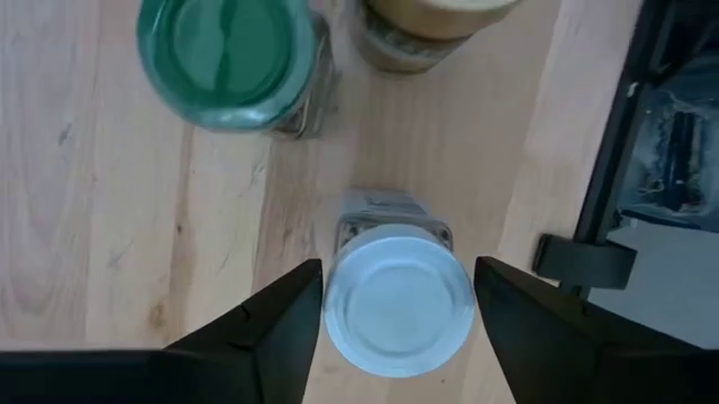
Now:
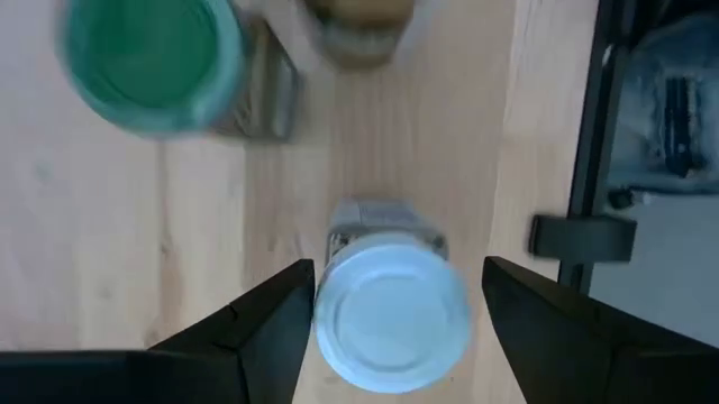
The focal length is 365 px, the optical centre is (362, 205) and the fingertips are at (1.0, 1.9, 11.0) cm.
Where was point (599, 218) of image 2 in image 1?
[602, 243]
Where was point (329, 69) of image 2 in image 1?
[363, 65]
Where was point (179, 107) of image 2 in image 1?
[242, 107]
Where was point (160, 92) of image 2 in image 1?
[226, 89]
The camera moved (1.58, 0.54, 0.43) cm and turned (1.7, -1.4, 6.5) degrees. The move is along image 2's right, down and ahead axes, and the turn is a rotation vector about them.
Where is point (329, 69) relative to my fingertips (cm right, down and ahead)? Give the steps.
Match in image 1: (363, 65)
Lens distortion: small
With the camera's turn undone = (363, 65) rotated by (-1.7, 1.4, -6.5) degrees = (357, 78)
Parallax in x = 357 - 329 = 28 px
Pixels from centre = 357 - 362 = -5 px
Depth = (focal length × move right - pixels from centre × move ahead) / parallax = (365 × 1.58 - (-5) × 0.43) / 28 = (576.7 - (-2.15)) / 28 = 578.85 / 28 = 20.7 cm
Right of the camera = (x - centre x) × depth / focal length = (329 - 362) × 20.7 / 365 = -1.9 cm
Down from the camera = (y - centre y) × depth / focal length = (69 - 205) × 20.7 / 365 = -7.7 cm
Offset = (right, down, depth) - fingertips = (-1.9, -7.7, 20.7) - (1.0, 1.9, 11.0) = (-2.9, -9.6, 9.7) cm
Between the fingers? no
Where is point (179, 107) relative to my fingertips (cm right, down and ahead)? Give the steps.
Match in image 1: (242, 107)
Lens distortion: small
With the camera's turn undone = (242, 107) rotated by (-1.7, 1.4, -6.5) degrees = (243, 133)
Parallax in x = 243 - 179 = 64 px
Pixels from centre = 243 - 362 = -119 px
Depth = (focal length × move right - pixels from centre × move ahead) / parallax = (365 × 1.58 - (-119) × 0.43) / 64 = (576.7 - (-51.17)) / 64 = 627.87 / 64 = 9.8 cm
Right of the camera = (x - centre x) × depth / focal length = (179 - 362) × 9.8 / 365 = -4.9 cm
Down from the camera = (y - centre y) × depth / focal length = (107 - 205) × 9.8 / 365 = -2.6 cm
Offset = (right, down, depth) - fingertips = (-4.9, -2.6, 9.8) - (1.0, 1.9, 11.0) = (-5.9, -4.5, -1.2) cm
Between the fingers? no
